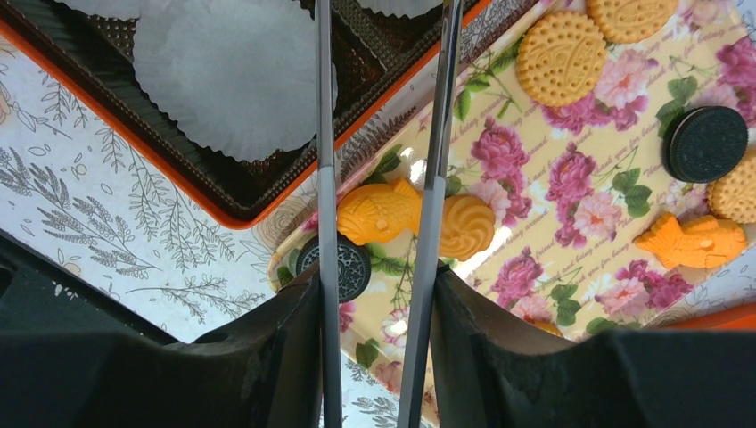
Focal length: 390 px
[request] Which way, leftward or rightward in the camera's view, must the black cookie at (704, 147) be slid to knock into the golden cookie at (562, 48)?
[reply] leftward
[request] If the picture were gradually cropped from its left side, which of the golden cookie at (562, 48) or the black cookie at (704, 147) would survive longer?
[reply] the black cookie
